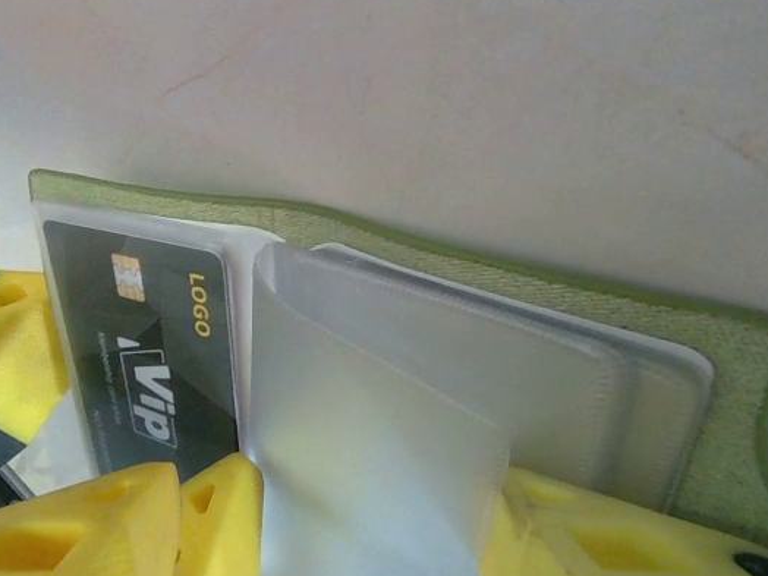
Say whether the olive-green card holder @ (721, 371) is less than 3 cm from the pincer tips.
No.
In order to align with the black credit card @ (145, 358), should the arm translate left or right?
Horizontally, the black credit card @ (145, 358) is offset from the gripper to the left.
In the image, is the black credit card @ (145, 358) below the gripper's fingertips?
No.
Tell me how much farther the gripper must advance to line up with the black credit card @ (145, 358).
Along the tool axis, the black credit card @ (145, 358) sits beyond the tool tip by 4.8 cm.
